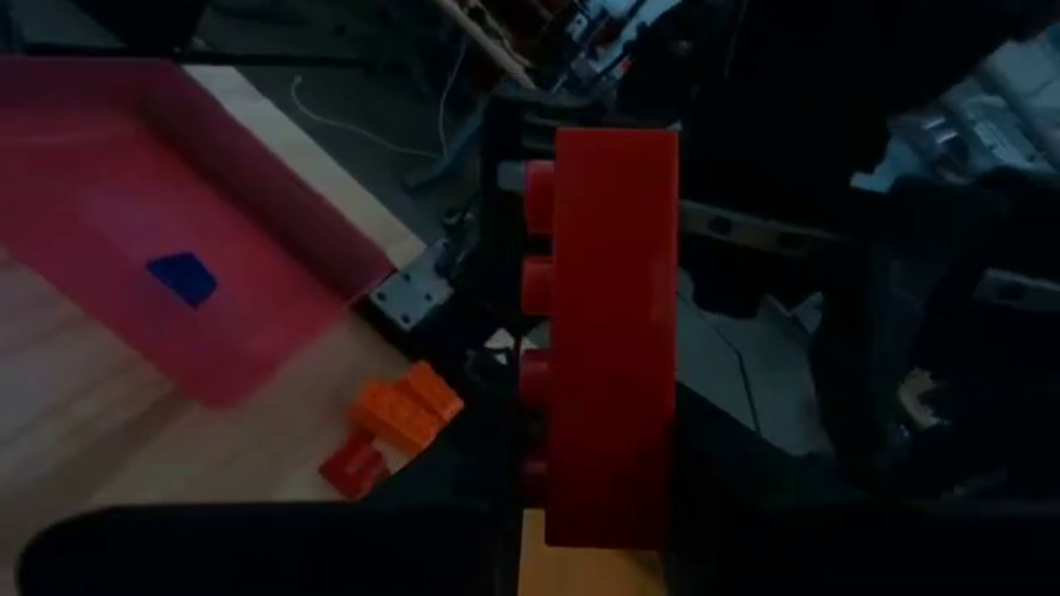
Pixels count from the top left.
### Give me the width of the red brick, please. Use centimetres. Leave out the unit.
1.9

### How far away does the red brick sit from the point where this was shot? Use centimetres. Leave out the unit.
8.2

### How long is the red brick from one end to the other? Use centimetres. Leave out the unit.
6.5

